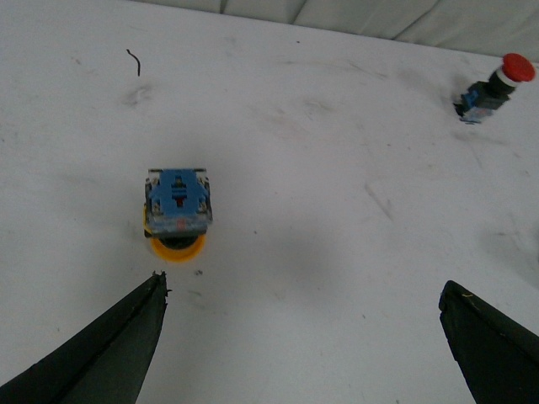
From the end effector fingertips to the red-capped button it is 38.6 cm.
